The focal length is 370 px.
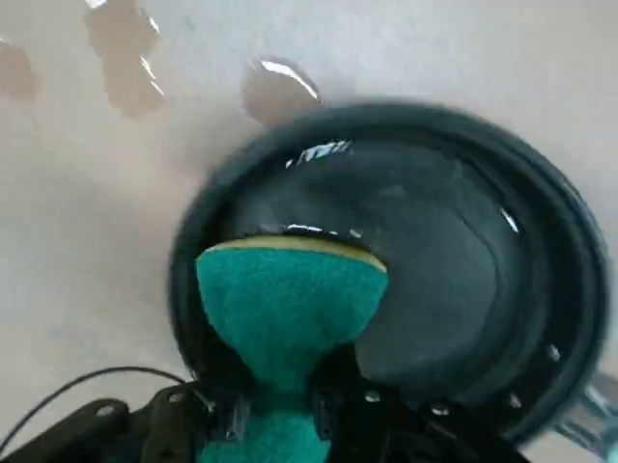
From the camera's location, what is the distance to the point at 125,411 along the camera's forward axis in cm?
9.4

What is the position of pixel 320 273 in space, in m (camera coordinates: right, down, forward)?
(0.003, 0.013, 0.125)

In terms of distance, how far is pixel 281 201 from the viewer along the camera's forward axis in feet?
0.511

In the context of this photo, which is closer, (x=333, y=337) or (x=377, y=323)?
(x=333, y=337)

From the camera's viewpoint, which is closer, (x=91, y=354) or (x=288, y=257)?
(x=288, y=257)

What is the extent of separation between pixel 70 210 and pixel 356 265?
0.475 ft

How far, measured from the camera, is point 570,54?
12.6cm

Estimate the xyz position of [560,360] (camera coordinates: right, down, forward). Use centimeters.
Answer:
(9.8, 4.9, 14.6)

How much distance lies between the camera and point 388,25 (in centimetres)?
13.2

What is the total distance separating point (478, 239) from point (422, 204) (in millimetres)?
27

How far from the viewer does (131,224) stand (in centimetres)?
17.7

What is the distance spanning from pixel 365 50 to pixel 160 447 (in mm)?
137

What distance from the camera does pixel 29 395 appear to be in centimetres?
23.1

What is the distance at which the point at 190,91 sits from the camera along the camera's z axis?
15.2 cm

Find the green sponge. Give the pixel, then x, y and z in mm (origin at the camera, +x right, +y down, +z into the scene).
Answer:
[294, 299], at (-6, 21, 124)

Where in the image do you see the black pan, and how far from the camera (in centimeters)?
(425, 260), 15.7 centimeters

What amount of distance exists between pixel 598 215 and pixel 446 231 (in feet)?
0.184

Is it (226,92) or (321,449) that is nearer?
(321,449)

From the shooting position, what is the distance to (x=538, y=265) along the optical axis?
0.473 ft
